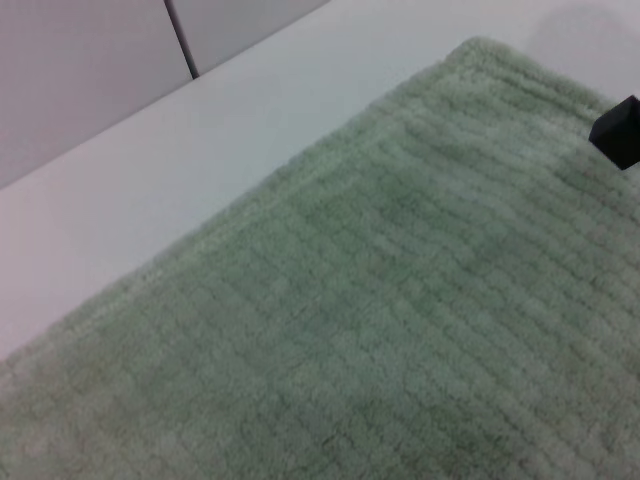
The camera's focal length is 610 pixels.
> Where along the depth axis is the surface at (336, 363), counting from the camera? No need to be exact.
23 cm
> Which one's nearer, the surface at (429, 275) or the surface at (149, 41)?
the surface at (429, 275)
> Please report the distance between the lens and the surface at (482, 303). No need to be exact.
24 cm
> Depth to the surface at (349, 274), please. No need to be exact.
25 cm
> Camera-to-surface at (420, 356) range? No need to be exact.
23 cm
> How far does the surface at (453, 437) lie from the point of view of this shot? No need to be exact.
21 cm
